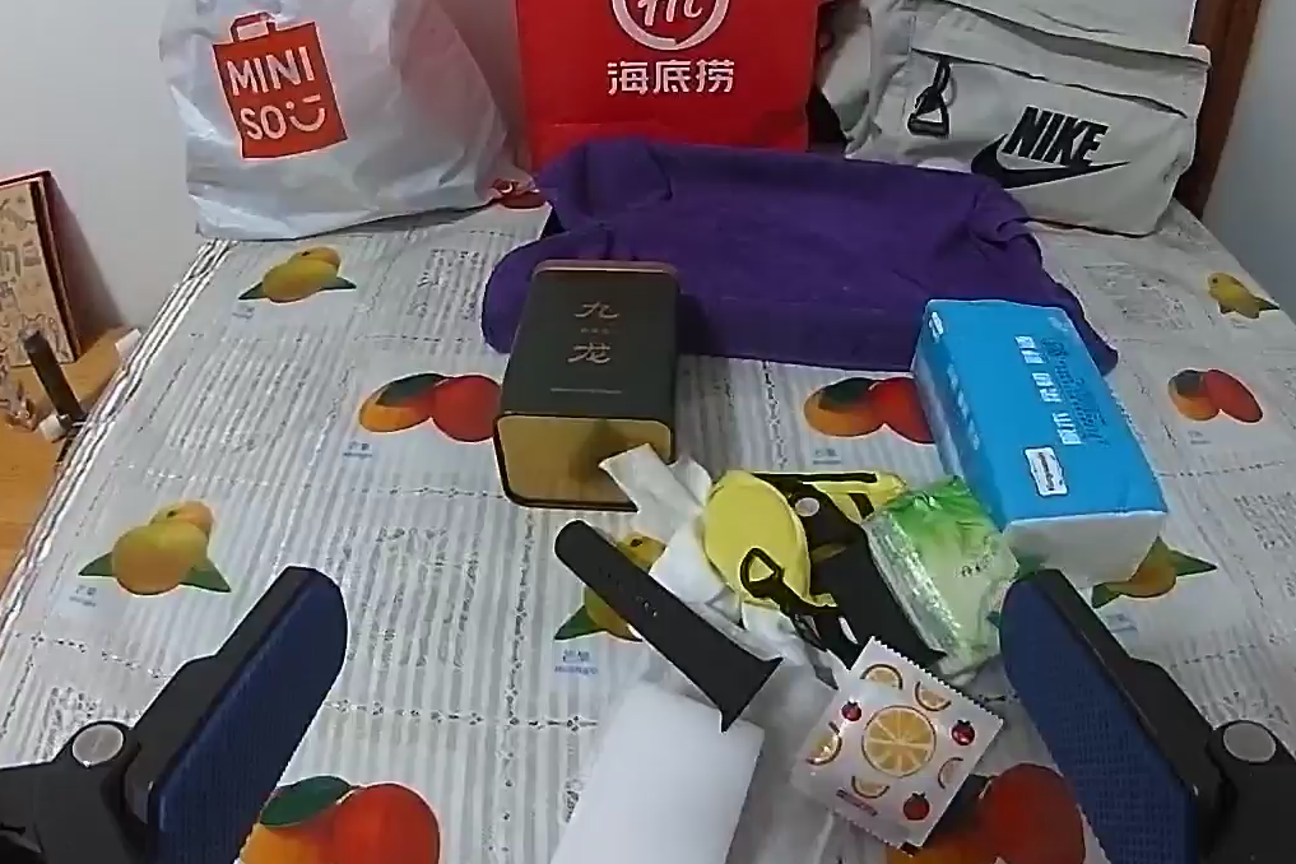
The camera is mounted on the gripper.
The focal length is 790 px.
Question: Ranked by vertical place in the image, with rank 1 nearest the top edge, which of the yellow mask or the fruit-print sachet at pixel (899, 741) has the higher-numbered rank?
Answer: the fruit-print sachet

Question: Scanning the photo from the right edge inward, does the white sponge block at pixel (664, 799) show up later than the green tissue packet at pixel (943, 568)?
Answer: yes

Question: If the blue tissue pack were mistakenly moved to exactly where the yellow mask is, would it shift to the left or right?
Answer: left

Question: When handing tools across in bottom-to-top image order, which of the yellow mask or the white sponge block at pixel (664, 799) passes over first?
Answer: the white sponge block

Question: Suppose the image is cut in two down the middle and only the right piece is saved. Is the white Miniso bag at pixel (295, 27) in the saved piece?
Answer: no

